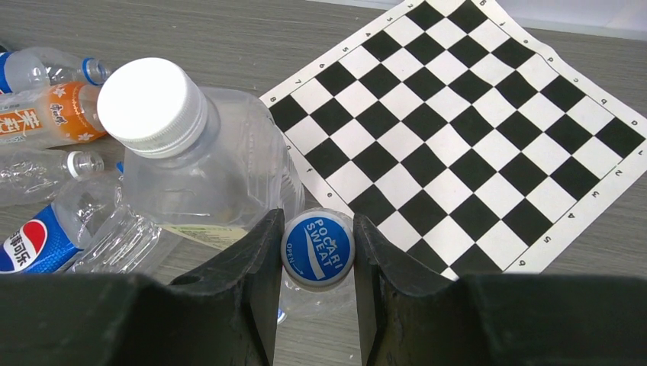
<question>Scanning the photo from right to left, which object comes up first: the blue-and-white cap at (317, 243) or the squarish bottle at (210, 174)?</question>
<answer>the blue-and-white cap</answer>
<question>A guess about which side of the white cap at (151, 103) the blue-and-white cap at (317, 243) is on turned out incorrect. Which side was guessed, left or right?</question>
<answer>left</answer>
<question>With y measured upward from the image's bottom edge, which of the blue-and-white cap at (317, 243) or the squarish bottle at (210, 174) comes first when sorting by y descending?</question>
<answer>the squarish bottle</answer>
<question>In a Cartesian frame with y pointing up over the image, would subtracting the y of the white cap at (151, 103) from the y of the blue-and-white cap at (317, 243) give a positive or negative number?</question>
<answer>negative</answer>
